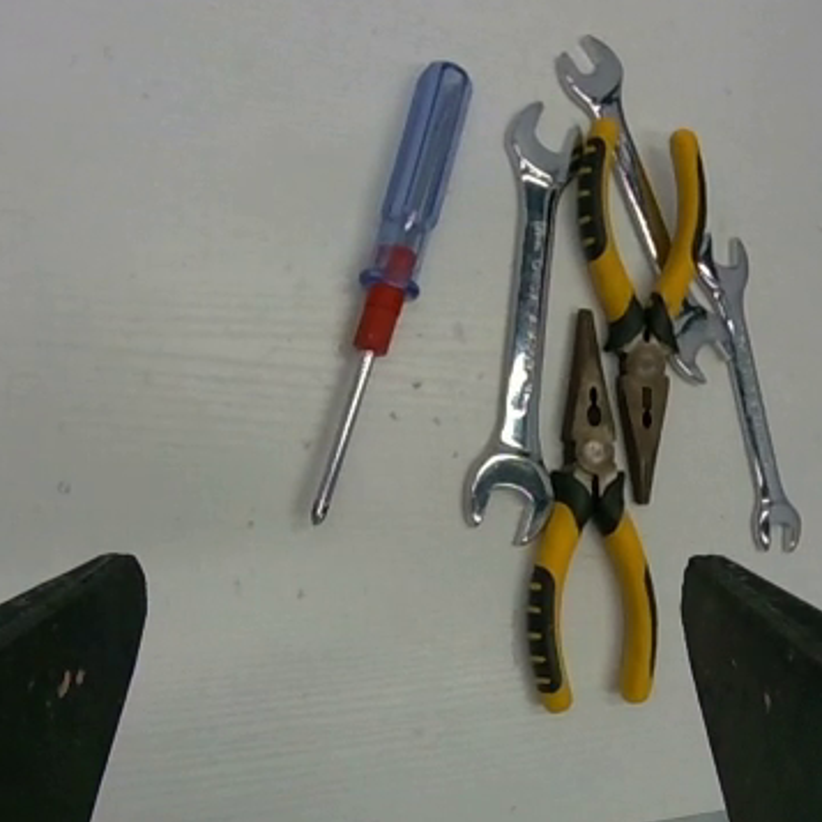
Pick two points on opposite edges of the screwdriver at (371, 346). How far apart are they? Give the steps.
True size ≈ 18.2 cm
Opposite edges: (325, 517), (449, 64)
Apparent size = √((449 - 325)² + (517 - 64)²) = 470 px
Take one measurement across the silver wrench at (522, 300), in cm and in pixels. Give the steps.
True size ≈ 16.2 cm
Opposite edges: (509, 488), (536, 102)
Apparent size = √((536 - 509)² + (488 - 102)²) = 387 px
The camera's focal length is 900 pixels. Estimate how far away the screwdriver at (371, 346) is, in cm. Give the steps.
Distance from the camera = focal length · true size / apparent size = 900 · 18.2 / 470 = 34.9 cm
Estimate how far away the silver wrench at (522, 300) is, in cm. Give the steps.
Distance from the camera = focal length · true size / apparent size = 900 · 16.2 / 387 = 37.7 cm
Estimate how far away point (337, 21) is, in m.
0.346
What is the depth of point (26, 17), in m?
0.304
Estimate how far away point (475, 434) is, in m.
0.363
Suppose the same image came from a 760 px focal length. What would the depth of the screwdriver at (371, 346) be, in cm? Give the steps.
Distance from the camera = focal length · true size / apparent size = 760 · 18.2 / 470 = 29.4 cm
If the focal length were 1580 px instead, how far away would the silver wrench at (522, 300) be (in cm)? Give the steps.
Distance from the camera = focal length · true size / apparent size = 1580 · 16.2 / 387 = 66.1 cm
